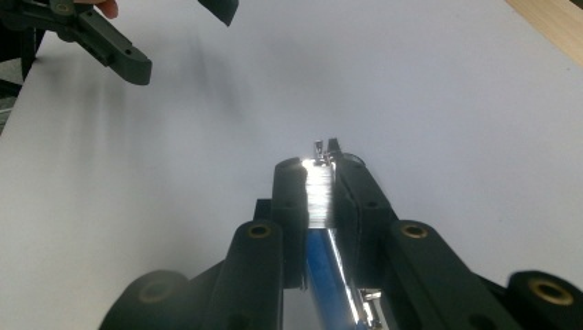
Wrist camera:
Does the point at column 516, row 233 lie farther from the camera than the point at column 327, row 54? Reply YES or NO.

NO

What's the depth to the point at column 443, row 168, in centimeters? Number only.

21.0

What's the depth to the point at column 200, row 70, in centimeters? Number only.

28.7

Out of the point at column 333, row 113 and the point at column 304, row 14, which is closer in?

point at column 333, row 113

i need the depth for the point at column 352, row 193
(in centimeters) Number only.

8.2

